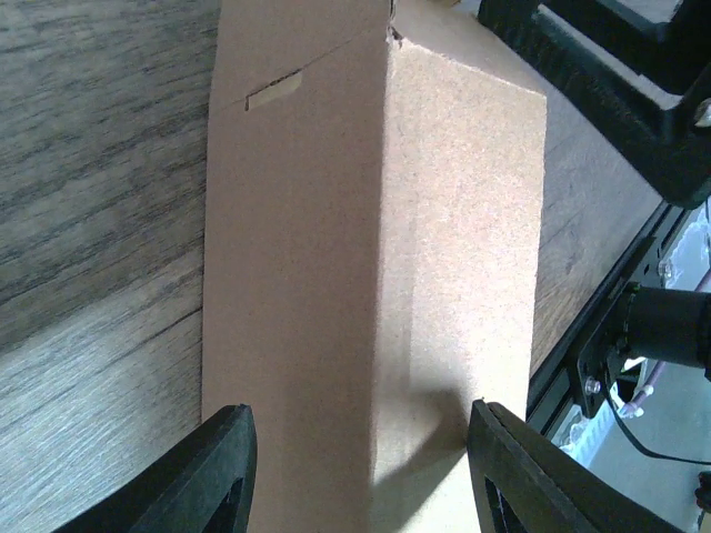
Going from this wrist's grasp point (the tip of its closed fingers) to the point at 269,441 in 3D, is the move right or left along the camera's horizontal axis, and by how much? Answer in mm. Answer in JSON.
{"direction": "left", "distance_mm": 24}

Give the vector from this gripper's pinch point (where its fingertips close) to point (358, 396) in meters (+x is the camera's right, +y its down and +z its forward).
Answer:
(-0.001, -0.011, -0.013)

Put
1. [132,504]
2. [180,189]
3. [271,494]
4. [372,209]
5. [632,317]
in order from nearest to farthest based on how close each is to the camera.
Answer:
[132,504] < [372,209] < [271,494] < [180,189] < [632,317]

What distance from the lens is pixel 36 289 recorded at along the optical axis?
4.85 inches

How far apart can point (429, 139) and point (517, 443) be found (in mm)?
56

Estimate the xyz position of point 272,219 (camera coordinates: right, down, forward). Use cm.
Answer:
(-2.2, -1.3, 11.0)

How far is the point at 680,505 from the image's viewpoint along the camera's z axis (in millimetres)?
597

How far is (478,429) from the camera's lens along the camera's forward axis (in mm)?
88

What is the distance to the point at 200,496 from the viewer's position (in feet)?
0.215

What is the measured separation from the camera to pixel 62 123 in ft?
0.409

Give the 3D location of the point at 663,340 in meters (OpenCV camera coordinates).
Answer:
(0.245, 0.056, 0.347)

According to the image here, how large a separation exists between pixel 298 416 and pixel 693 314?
14.21 inches

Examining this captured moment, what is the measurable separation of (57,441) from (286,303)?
89 millimetres

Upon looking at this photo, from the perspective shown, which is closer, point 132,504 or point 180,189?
point 132,504

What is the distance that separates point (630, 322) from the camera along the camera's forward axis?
36.7cm

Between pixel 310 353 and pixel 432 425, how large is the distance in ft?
0.098

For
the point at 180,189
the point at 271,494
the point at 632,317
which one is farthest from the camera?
the point at 632,317

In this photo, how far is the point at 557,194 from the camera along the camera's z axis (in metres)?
0.316

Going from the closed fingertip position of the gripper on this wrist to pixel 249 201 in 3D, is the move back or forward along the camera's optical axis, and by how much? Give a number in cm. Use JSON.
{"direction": "forward", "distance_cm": 2.6}

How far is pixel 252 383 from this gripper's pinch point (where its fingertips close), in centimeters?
3.8

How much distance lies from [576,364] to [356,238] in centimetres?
31.3

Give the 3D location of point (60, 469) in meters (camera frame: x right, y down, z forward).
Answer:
(-0.091, 0.060, 0.130)

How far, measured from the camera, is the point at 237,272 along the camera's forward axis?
12.7cm

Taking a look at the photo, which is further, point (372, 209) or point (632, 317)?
point (632, 317)

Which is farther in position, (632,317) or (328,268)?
(632,317)

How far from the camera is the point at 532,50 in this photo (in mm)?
115

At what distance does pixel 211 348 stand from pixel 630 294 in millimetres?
363
